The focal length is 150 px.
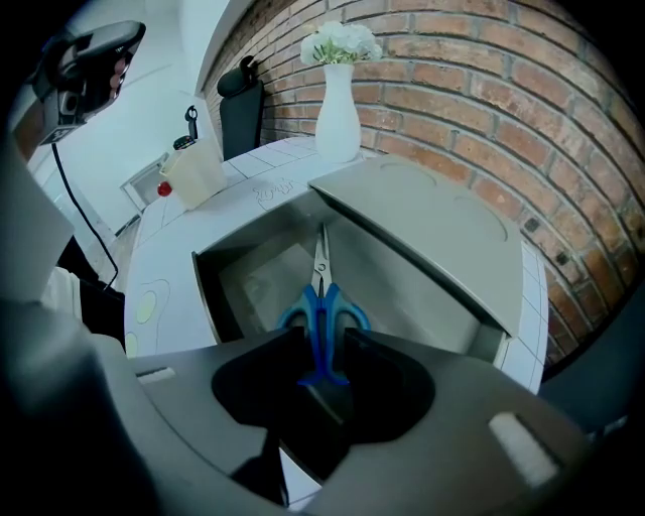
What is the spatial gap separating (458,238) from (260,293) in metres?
0.19

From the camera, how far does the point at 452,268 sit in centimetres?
9.2

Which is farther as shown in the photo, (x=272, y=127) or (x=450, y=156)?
(x=272, y=127)

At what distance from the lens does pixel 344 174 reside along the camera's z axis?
174 mm

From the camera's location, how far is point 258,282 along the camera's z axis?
5.57 inches

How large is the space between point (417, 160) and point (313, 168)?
0.787 feet

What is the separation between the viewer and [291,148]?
1.292 ft

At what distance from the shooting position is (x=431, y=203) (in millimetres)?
138

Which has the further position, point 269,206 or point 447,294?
point 269,206

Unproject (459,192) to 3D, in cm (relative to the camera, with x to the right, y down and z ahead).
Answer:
(17.9, -8.1, 15.2)

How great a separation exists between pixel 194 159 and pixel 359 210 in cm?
29.0

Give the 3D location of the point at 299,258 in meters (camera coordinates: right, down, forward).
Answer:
(-0.024, 0.004, 0.156)

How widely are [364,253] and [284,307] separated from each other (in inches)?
3.74

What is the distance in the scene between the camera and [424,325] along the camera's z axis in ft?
0.36

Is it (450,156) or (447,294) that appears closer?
(447,294)

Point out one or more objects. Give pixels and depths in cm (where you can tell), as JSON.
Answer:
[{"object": "container", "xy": [208, 291], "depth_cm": 10.8}, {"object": "scissors", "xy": [323, 308]}, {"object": "lid", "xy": [424, 217], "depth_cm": 12.5}]

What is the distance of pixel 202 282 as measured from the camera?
0.338 feet

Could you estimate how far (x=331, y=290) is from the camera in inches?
4.67
